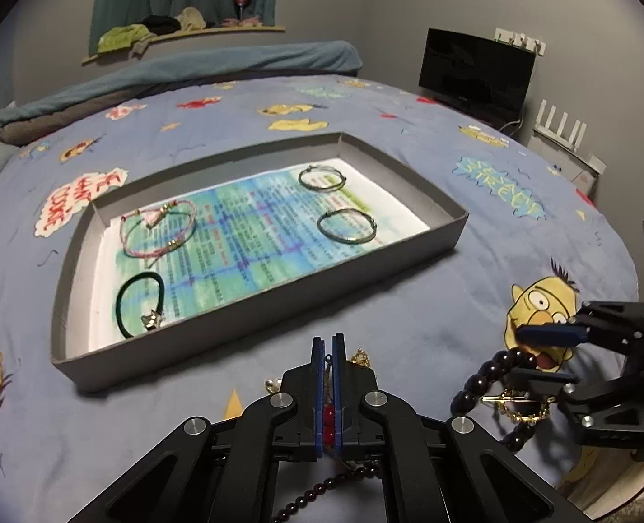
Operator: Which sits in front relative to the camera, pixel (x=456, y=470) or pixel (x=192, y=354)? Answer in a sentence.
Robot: Measured from the camera, the closer of pixel (x=456, y=470) and pixel (x=192, y=354) is pixel (x=456, y=470).
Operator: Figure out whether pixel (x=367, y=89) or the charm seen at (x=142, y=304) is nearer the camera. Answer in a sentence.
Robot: Comparing how far the charm seen at (x=142, y=304) and pixel (x=367, y=89) are from the camera, the nearer is the charm seen at (x=142, y=304).
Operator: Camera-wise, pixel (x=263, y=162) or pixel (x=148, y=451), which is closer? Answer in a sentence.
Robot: Comparing pixel (x=263, y=162) and pixel (x=148, y=451), the smaller distance from the camera belongs to pixel (x=148, y=451).
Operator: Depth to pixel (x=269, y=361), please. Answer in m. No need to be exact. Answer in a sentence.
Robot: Pixel (x=269, y=361) sits 0.14 meters from the camera.
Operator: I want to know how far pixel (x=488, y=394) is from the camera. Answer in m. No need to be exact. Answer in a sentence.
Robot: The camera is separated from pixel (x=488, y=394) by 0.14 meters.
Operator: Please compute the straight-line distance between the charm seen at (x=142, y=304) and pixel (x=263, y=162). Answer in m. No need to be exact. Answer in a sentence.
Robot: Taking depth into account, the charm seen at (x=142, y=304) and pixel (x=263, y=162) are 0.19 meters apart.
